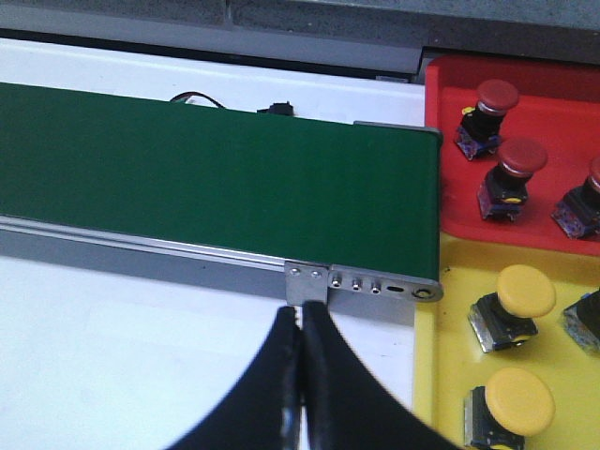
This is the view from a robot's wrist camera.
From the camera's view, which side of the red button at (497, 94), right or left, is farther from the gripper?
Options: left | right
right
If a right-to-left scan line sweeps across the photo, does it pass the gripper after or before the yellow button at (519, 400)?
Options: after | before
after
